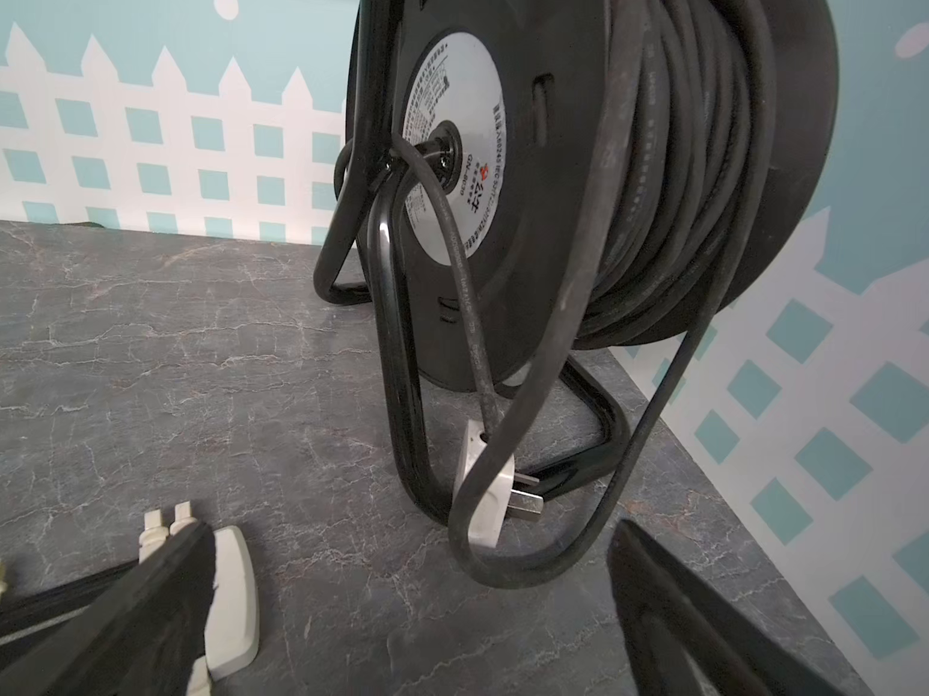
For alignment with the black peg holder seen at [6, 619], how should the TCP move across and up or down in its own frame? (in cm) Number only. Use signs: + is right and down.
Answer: [-15.4, 7.3]
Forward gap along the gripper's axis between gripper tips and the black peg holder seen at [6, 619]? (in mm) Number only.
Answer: 26
